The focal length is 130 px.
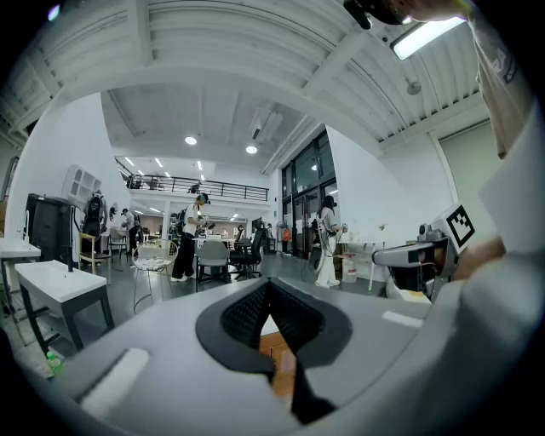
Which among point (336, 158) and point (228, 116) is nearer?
point (336, 158)

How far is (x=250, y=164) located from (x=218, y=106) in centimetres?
356.1

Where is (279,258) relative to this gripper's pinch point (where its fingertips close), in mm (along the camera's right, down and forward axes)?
(311, 1521, 4546)

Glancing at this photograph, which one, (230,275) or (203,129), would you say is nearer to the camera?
(230,275)

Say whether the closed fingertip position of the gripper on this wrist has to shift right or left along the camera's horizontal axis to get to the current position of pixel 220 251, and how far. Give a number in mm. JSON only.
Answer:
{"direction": "left", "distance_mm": 707}

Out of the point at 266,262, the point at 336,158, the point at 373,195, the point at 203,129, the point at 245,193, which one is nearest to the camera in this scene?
the point at 373,195

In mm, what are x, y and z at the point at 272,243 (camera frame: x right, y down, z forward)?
(84, 1301, 6150)

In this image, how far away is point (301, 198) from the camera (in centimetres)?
509.2

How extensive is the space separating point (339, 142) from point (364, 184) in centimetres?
146.9

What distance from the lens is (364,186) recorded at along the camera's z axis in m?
2.42

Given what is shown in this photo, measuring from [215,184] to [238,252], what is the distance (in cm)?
467.9

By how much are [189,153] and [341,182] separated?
6994mm

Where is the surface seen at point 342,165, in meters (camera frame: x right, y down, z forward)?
(1.841, -1.310, 2.936)

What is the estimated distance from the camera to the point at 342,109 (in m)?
1.40

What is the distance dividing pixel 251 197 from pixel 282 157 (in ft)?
8.48

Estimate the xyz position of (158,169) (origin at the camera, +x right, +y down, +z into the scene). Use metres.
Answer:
(-6.561, -2.724, 5.857)

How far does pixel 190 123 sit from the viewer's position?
4134 mm

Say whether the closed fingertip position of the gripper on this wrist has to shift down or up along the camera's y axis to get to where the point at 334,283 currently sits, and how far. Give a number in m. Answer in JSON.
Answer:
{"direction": "down", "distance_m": 1.125}

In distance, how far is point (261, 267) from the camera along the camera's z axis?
3.22 m

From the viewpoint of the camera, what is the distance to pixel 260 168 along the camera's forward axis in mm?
7222

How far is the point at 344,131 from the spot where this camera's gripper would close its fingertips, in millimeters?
2309

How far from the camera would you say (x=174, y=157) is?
17.708ft

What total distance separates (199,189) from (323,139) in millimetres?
6050

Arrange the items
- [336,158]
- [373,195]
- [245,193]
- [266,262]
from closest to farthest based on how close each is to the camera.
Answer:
[373,195], [336,158], [266,262], [245,193]

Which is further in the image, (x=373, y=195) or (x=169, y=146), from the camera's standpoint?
(x=169, y=146)

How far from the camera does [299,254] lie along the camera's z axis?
194.78 inches

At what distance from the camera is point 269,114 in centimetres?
405.6
